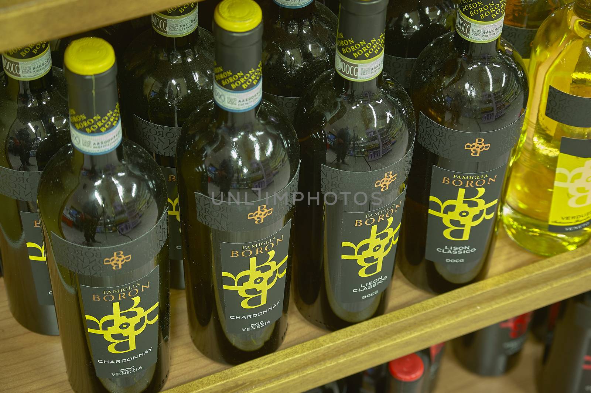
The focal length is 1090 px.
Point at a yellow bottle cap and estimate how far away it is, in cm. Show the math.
Position in the image: (89, 56)
Edge pixels: (64, 57), (114, 54)
Apparent size = √((114 − 64)² + (57 − 54)²) = 50 px
True size ≈ 3.0 cm
Distance from the camera = focal length × true size ÷ apparent size = 1090 × 3.0 ÷ 50 = 65.4 cm
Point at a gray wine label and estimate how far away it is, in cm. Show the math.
Position in the image: (112, 253)
Edge pixels: (57, 262), (165, 242)
Apparent size = √((165 − 57)² + (262 − 242)²) = 110 px
True size ≈ 7.4 cm
Distance from the camera = focal length × true size ÷ apparent size = 1090 × 7.4 ÷ 110 = 73.3 cm
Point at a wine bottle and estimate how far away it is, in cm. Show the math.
Position in the image: (493, 346)
Edge pixels: (460, 363), (529, 328)
Apparent size = √((529 − 460)² + (363 − 328)²) = 77 px
True size ≈ 8.4 cm
Distance from the camera = focal length × true size ÷ apparent size = 1090 × 8.4 ÷ 77 = 118.9 cm
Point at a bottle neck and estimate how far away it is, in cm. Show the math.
Position in the image: (238, 75)
Edge pixels: (236, 126), (239, 32)
Apparent size = √((239 − 236)² + (126 − 32)²) = 94 px
True size ≈ 6.0 cm
Distance from the camera = focal length × true size ÷ apparent size = 1090 × 6.0 ÷ 94 = 69.6 cm
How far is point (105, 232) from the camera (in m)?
0.73
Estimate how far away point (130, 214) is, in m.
0.73
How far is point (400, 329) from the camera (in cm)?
89.3
